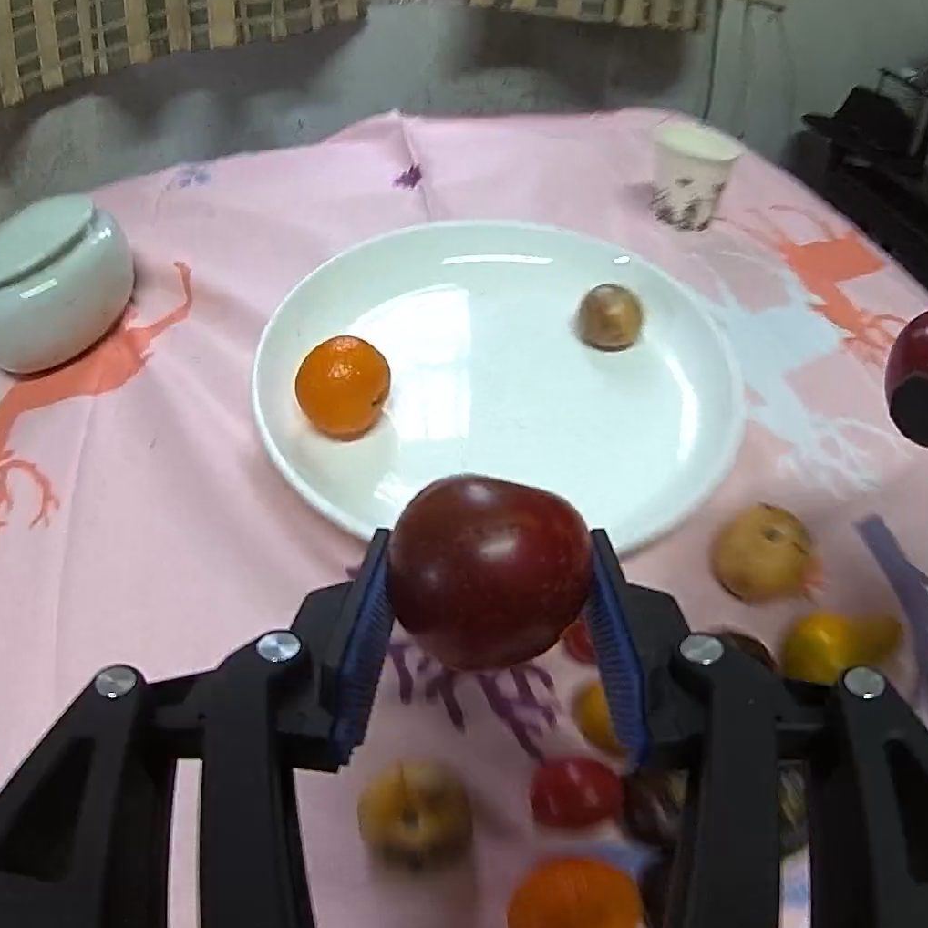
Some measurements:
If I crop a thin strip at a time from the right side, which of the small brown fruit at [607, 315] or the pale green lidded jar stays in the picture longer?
the pale green lidded jar

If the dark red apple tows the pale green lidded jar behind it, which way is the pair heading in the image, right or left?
right

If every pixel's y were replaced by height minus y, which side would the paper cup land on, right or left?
right

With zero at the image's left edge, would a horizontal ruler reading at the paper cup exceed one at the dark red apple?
yes

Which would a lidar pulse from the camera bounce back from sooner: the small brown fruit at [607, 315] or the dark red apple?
the dark red apple

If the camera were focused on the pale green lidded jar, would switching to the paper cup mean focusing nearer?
no

